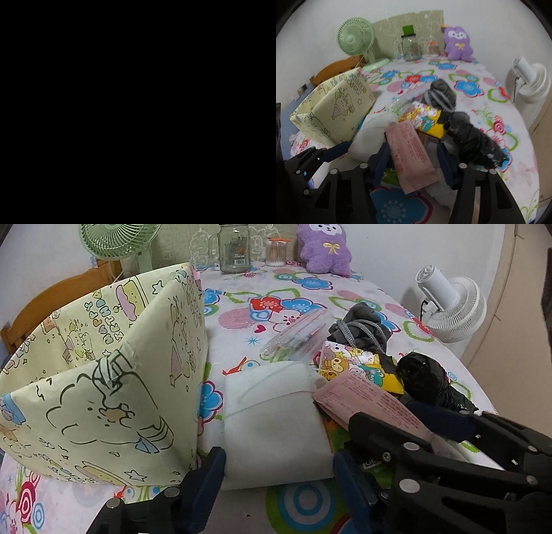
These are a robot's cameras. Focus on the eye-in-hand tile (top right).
What's the spatial distance between pixel column 351, row 124 and the pink packet at column 410, row 154? Use mm.
Answer: 133 millimetres
Tell me the distance between pixel column 400, row 29 and pixel column 490, row 141. Use mm.
Answer: 663 millimetres
Estimate the distance between the camera and the pink packet at column 410, row 154. Use mm.
Answer: 110 millimetres
Which is the closer of the two, pixel column 400, row 66 or pixel column 451, row 104?
Answer: Pixel column 451, row 104
How far off is pixel column 340, row 136 from whoever took this picture? Use mm.
Answer: 148 millimetres
Camera-to-pixel column 420, row 201 range? Use mm.
Answer: 96 millimetres
Which one is closer up, pixel column 351, row 124 or pixel column 400, row 29?
Answer: Pixel column 351, row 124
Could you estimate how far pixel column 490, row 141 is from the camera? Use mm.
Answer: 105 millimetres
